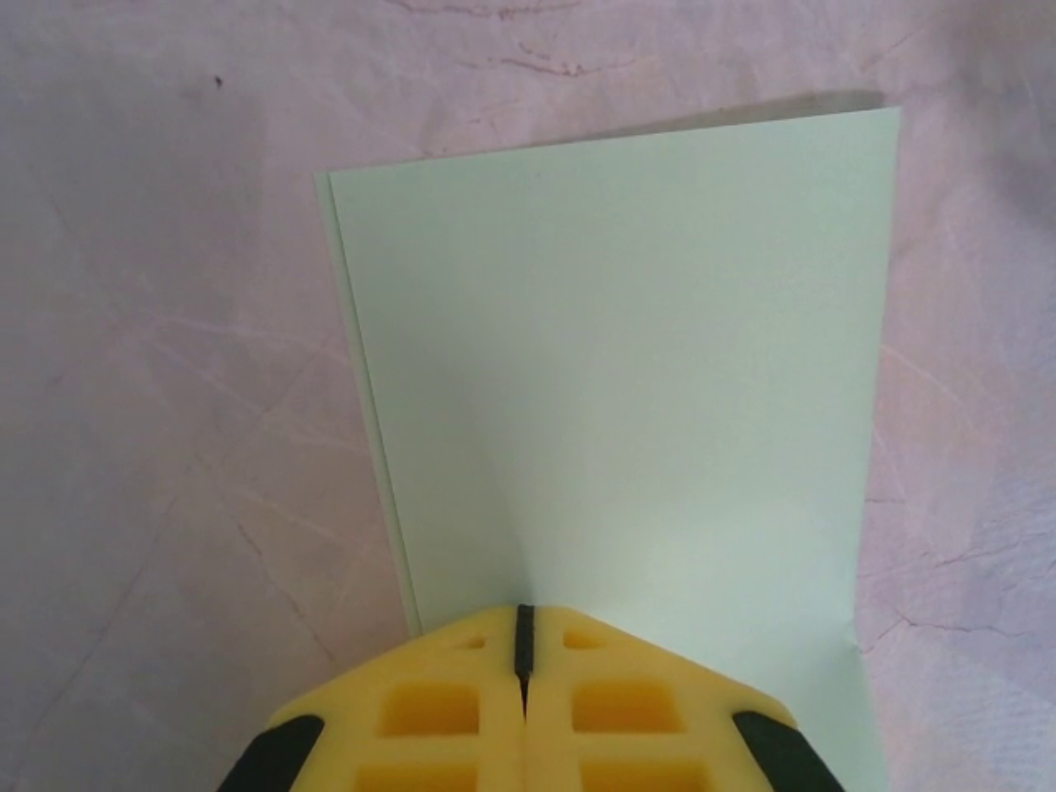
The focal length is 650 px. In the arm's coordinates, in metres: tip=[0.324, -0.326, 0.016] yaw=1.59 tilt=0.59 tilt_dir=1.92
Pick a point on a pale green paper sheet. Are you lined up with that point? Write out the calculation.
Pale green paper sheet: at (617, 337)
Where the gripper would land: (518, 637)
Gap right in the picture ~ 0.016 m
Gap up in the picture ~ 0.043 m
Picture right, in the arm's axes = (cos(yaw), sin(yaw)) = (cos(1.59), sin(1.59)) = (-0.019, 1.000)
Picture up, in the arm's axes = (-sin(yaw), cos(yaw)) = (-1.000, -0.019)
Move = gap right * picture right + gap up * picture up = 0.016 * (-0.019, 1.000) + 0.043 * (-1.000, -0.019) = (-0.043, 0.015) m
Target = tip + move = (0.324, -0.326) + (-0.043, 0.015) = (0.281, -0.311) m
Length of the move = sqrt((-0.043)**2 + 0.015**2) = 0.046 m
Lined up (within 0.02 m)? 0.046 >= 0.02, so no
